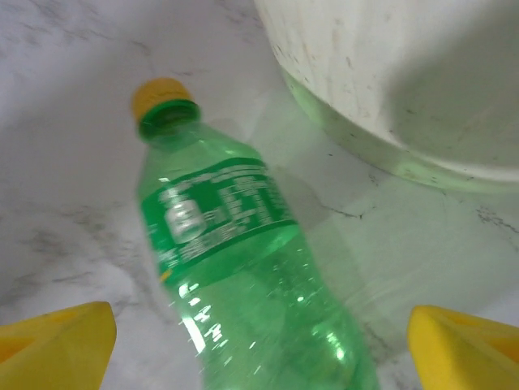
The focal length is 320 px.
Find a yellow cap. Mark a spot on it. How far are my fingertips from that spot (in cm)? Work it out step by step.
Where the fingertips would meet: at (261, 321), depth ≈ 9.3 cm
Yellow cap: at (164, 97), depth ≈ 14.3 cm
Forward = object depth − fingertip depth = 14.3 − 9.3 = 5.0 cm
Right of the fingertips ≈ -4.3 cm
Down from the fingertips ≈ -8.1 cm
Total distance = √(forward² + right² + down²) = √(5.0² + (-4.3)² + (-8.1)²) = 10.4 cm
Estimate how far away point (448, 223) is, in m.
0.146
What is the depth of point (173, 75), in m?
0.201
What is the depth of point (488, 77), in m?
0.066
